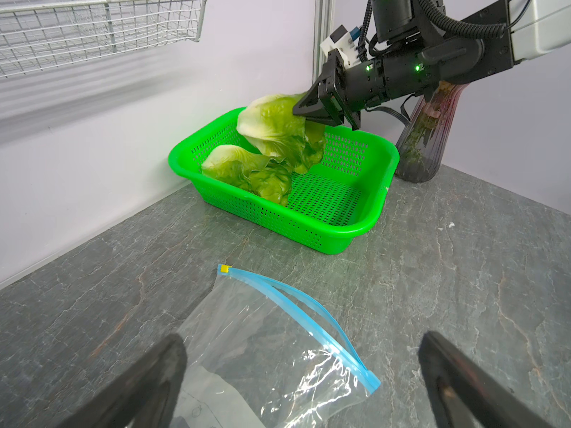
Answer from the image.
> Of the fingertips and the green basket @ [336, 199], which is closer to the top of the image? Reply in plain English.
The green basket @ [336, 199] is closer to the top edge than the fingertips.
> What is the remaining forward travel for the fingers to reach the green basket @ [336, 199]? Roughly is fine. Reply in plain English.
39 cm more.
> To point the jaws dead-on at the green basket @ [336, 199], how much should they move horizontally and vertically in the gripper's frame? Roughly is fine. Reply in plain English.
Shift 8 cm right and 12 cm down.
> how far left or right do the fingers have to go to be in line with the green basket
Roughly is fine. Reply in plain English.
Probably 8 cm right.
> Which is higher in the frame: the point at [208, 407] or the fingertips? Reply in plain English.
The fingertips are higher in the frame.
